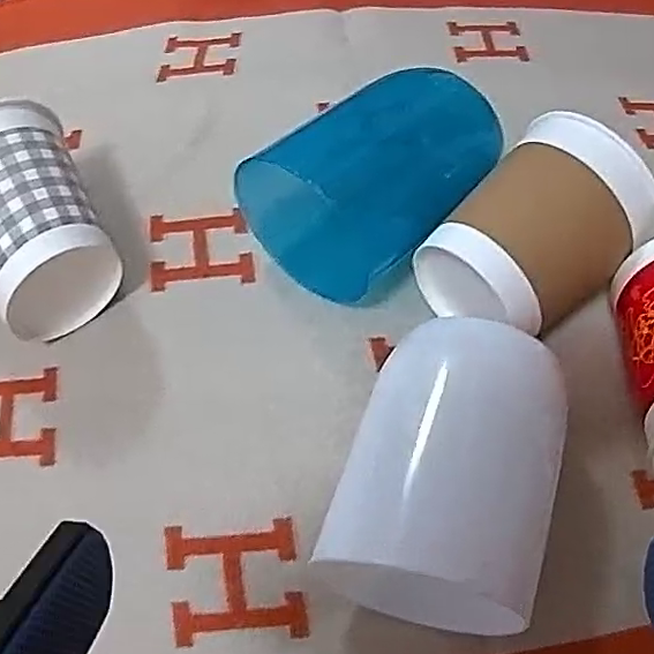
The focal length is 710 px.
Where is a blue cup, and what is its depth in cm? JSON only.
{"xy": [362, 204], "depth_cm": 25.1}
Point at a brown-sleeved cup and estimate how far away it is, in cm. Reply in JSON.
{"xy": [558, 222], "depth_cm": 24.7}
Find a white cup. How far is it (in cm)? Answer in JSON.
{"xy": [449, 481], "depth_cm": 19.1}
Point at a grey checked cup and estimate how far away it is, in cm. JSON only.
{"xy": [16, 222], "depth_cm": 23.7}
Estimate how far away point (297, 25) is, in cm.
40.1
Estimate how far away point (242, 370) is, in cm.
27.1
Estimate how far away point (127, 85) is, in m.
0.37
